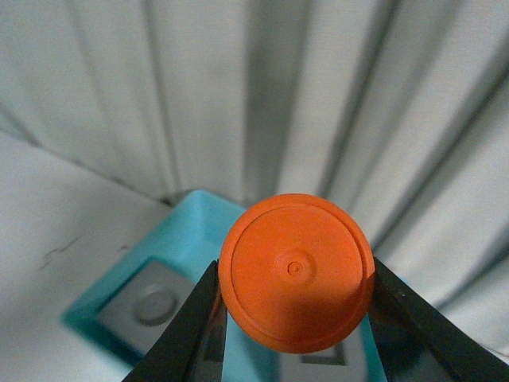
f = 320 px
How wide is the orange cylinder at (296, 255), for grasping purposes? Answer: approximately 4 cm
